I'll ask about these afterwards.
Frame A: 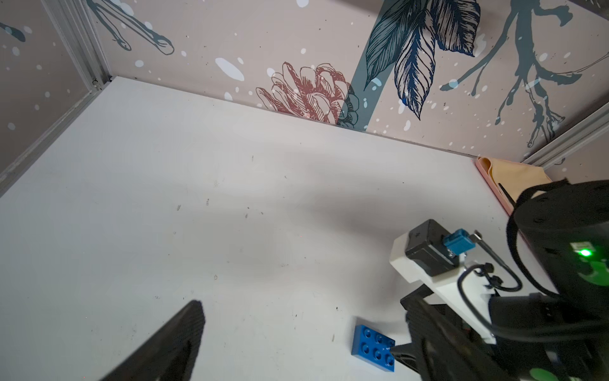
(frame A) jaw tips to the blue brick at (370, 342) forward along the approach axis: 0.091 m
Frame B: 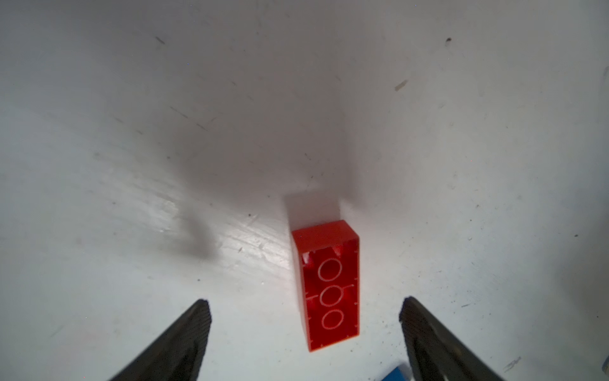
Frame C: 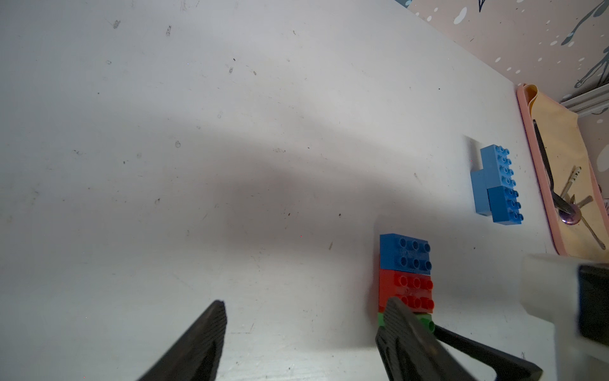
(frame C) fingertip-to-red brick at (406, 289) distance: 0.149 m
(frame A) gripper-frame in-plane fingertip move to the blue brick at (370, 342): Right: 0.083 m / down: 0.192 m
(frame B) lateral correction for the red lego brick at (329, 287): Right
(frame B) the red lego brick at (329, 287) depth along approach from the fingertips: 0.017 m
